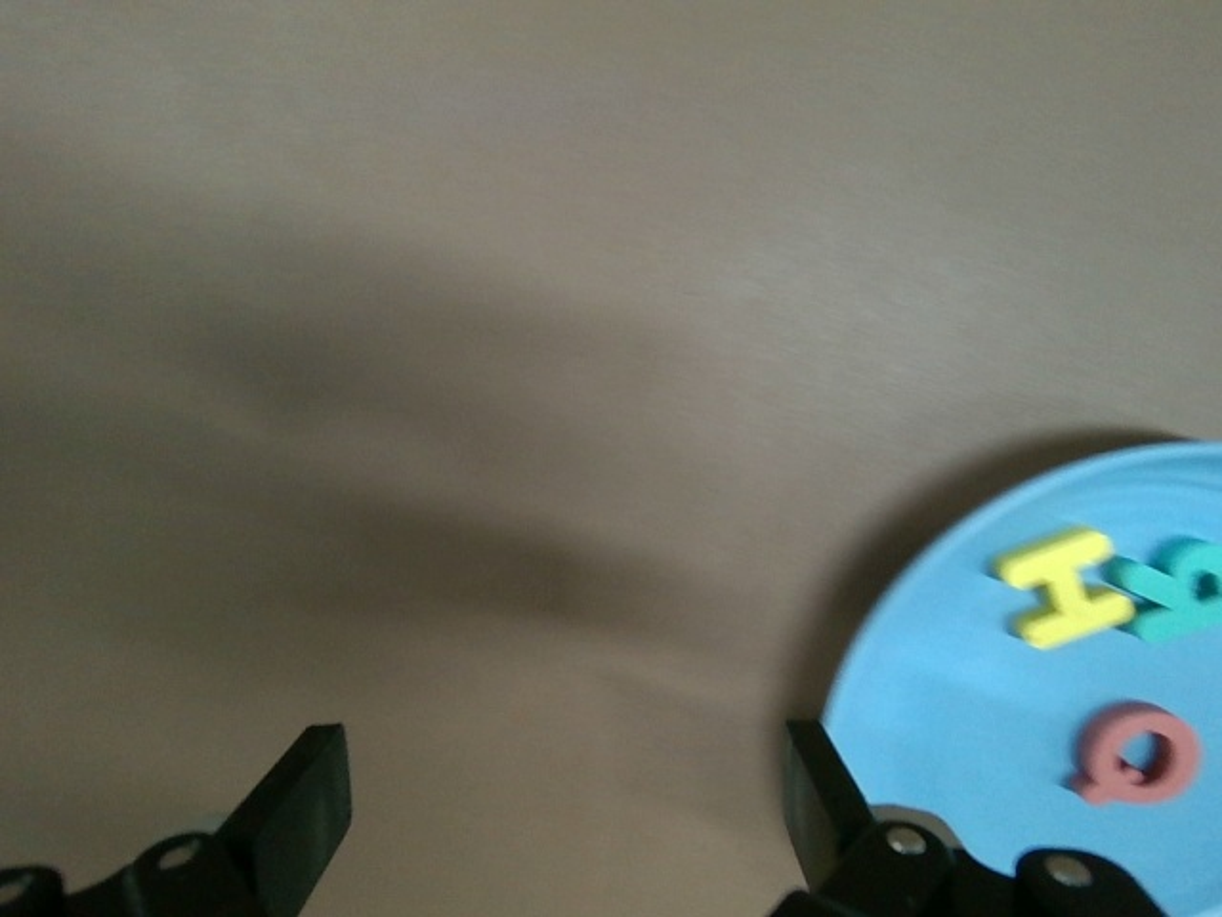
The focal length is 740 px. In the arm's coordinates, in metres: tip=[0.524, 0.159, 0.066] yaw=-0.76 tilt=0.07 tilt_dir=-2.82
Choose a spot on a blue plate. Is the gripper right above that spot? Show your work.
Blue plate: pixel (957, 721)
Spot straight below the gripper: (586, 611)
Offset right in the image ≈ 0.117 m
Offset up in the image ≈ -0.035 m
Image right, in the arm's axes = (cos(yaw), sin(yaw)) = (cos(-0.76), sin(-0.76)) = (0.725, -0.689)
Image up, in the arm's axes = (-sin(yaw), cos(yaw)) = (0.689, 0.725)
Move = offset right × image right + offset up × image up = 0.117 × (0.725, -0.689) + (-0.035) × (0.689, 0.725) = (0.061, -0.106) m
New position = tip + move = (0.524, 0.159) + (0.061, -0.106) = (0.585, 0.053) m
Distance to move = √(0.061² + (-0.106)²) = 0.122 m
Lined up (within 0.02 m)? 0.122 ≥ 0.02, so no
